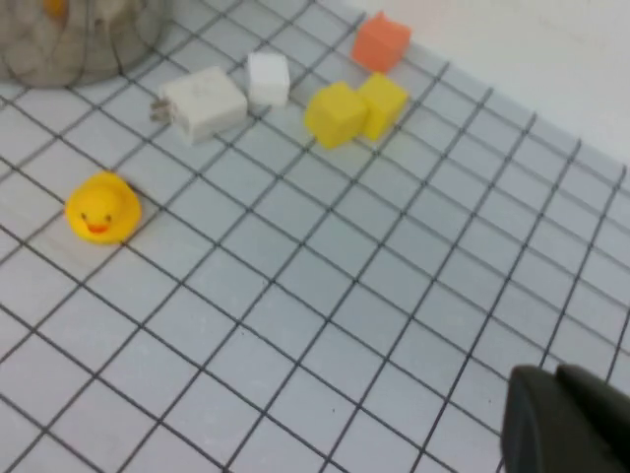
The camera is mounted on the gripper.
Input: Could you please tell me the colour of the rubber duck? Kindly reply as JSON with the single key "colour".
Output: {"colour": "yellow"}
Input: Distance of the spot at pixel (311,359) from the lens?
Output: Approximately 0.400 m.
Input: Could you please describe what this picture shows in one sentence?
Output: A white surface with a dark grid holds a toy duck, several small coloured blocks, a white plug-like object and part of a greyish container, with a dark gripper at the lower right edge.
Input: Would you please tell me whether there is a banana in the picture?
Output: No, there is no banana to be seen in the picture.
